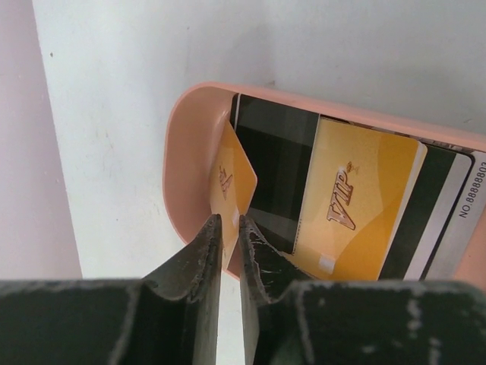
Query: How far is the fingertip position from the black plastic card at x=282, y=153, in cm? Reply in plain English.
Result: The gap from the gripper tips to the black plastic card at x=282, y=153 is around 4.9 cm.
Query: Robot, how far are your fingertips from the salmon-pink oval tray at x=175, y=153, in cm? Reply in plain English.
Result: The Euclidean distance from the gripper fingertips to the salmon-pink oval tray at x=175, y=153 is 6.8 cm.
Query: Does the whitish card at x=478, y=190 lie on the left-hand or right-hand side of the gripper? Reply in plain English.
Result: Aligning the TCP with the whitish card at x=478, y=190 requires a shift to the right.
